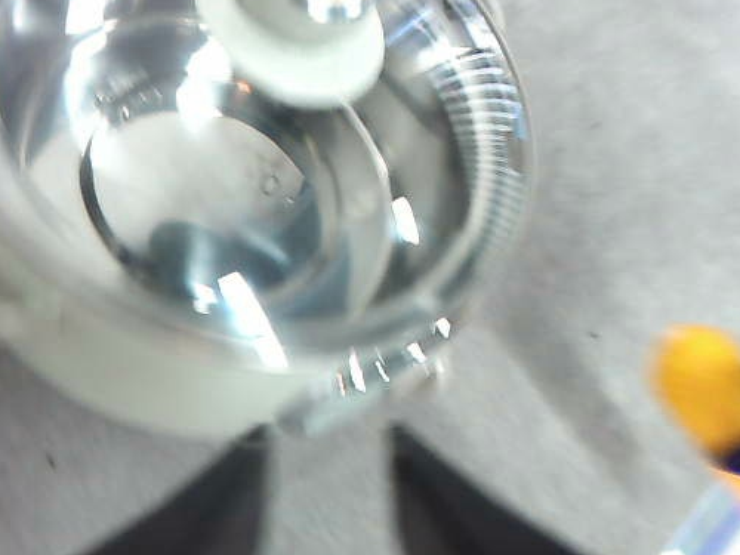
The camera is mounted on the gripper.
Determine the lateral and vertical displacement of the end effector required to align it with the knob at (289, 18) in the gripper's own frame. [inches] Digits only. Positive means left and up. Answer: (1, 3)
What's the remaining forward stroke to the knob at (289, 18), in inches? Digits only. Answer: 5
